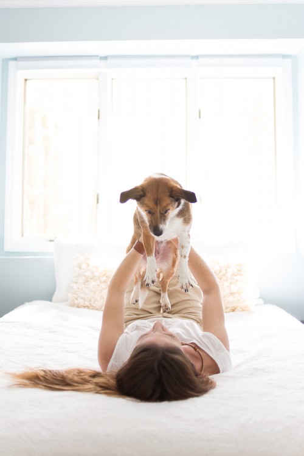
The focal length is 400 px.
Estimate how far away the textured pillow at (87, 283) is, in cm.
255.5
